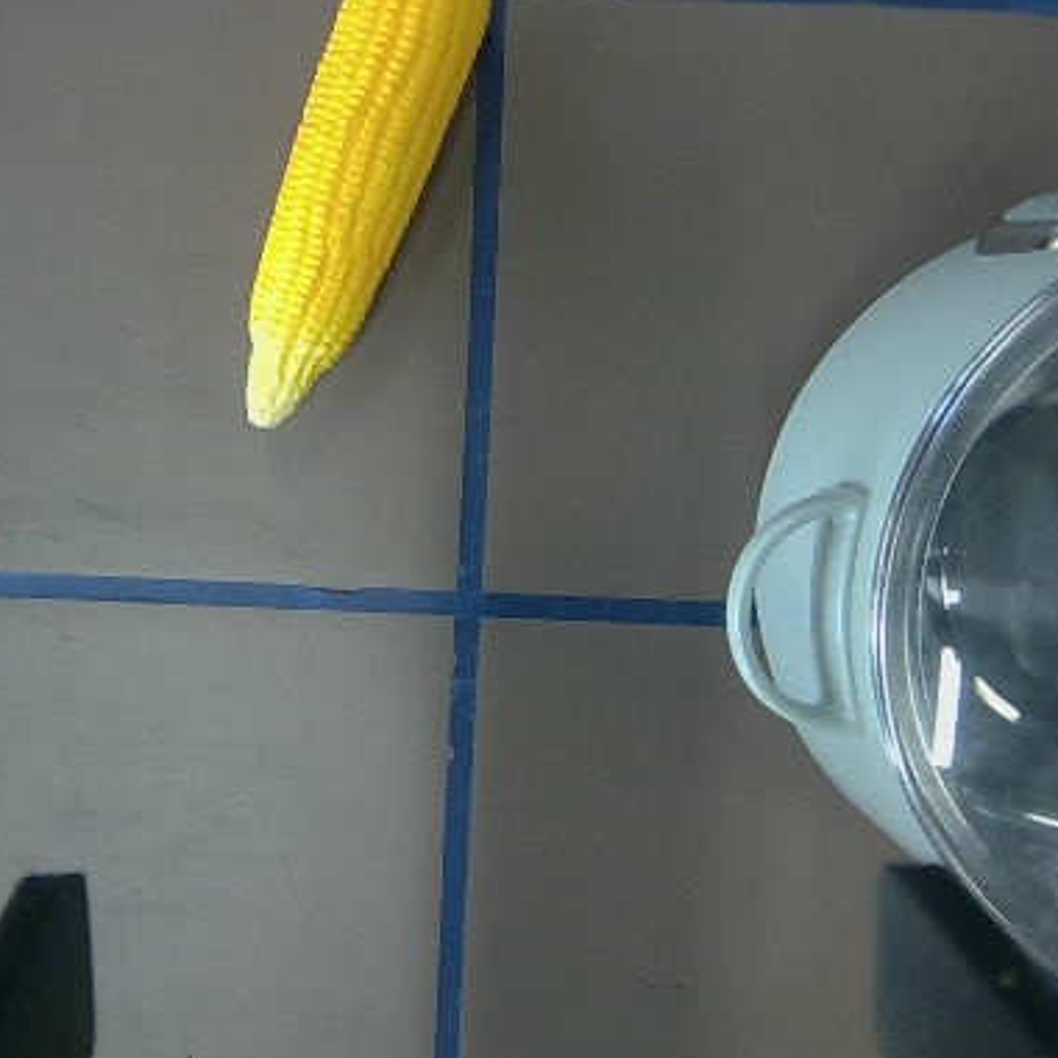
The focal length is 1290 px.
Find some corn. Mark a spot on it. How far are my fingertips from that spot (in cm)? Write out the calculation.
Where the fingertips would meet: pixel (471, 898), depth ≈ 16.0 cm
Corn: pixel (399, 57), depth ≈ 44.1 cm
Ahead = object depth − fingertip depth = 44.1 − 16.0 = 28.1 cm
Right of the fingertips ≈ -0.4 cm
Down from the fingertips ≈ -18.6 cm
Distance = √(ahead² + right² + down²) = √(28.1² + (-0.4)² + (-18.6)²) = 33.7 cm
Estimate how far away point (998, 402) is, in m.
0.360
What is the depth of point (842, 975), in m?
0.508
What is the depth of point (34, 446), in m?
0.499
